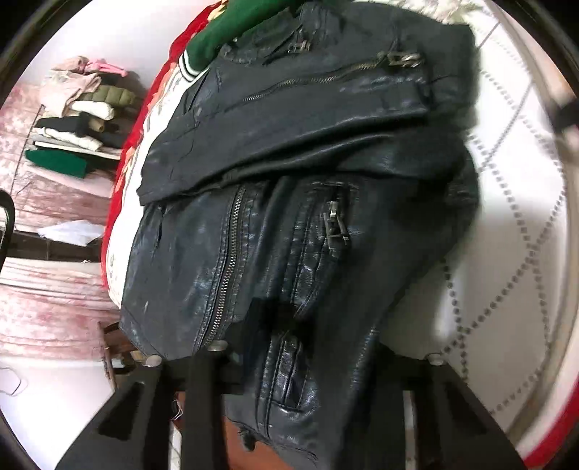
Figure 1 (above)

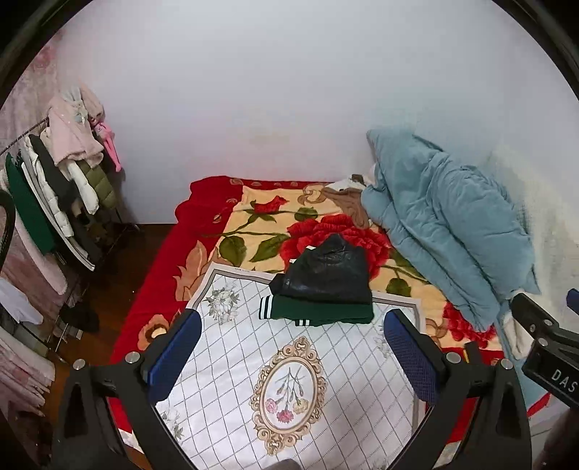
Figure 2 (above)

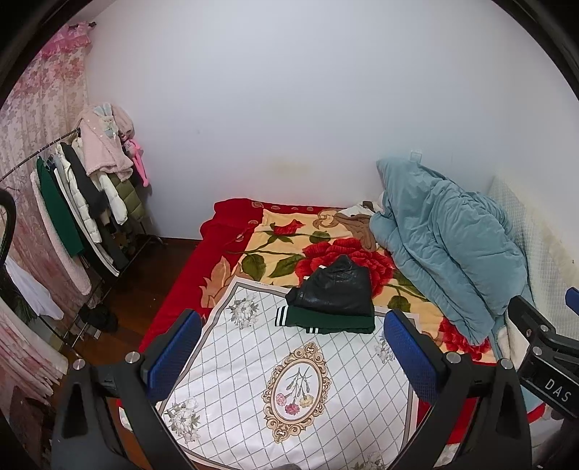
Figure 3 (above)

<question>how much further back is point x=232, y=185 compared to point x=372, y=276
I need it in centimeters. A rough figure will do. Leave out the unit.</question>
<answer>50</answer>
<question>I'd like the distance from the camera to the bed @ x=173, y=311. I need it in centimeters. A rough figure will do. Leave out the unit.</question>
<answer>96</answer>
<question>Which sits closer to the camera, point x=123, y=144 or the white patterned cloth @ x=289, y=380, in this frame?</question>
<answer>white patterned cloth @ x=289, y=380</answer>
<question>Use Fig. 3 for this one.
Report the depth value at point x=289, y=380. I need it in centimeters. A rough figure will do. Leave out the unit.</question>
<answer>69</answer>
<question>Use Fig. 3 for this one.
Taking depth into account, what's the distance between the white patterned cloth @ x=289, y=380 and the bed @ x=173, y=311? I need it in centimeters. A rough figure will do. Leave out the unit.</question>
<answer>67</answer>
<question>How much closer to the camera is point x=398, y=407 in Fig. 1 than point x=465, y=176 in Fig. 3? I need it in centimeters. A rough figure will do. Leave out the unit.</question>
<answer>123</answer>
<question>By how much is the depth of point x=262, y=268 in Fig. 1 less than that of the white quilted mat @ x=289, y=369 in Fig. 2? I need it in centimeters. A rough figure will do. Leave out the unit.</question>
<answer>48</answer>
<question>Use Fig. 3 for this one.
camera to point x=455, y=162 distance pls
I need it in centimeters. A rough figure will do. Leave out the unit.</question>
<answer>123</answer>
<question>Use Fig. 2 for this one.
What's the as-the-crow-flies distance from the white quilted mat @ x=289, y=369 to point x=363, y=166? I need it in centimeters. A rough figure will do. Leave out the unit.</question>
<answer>131</answer>
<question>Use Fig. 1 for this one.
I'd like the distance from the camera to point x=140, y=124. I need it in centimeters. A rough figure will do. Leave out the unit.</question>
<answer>52</answer>
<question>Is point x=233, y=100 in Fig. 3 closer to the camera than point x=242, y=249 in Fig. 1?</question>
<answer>No.</answer>
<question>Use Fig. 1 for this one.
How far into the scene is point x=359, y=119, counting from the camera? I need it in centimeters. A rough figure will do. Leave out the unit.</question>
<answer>8</answer>
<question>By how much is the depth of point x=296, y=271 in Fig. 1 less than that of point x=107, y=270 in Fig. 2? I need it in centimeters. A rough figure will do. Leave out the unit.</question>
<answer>133</answer>
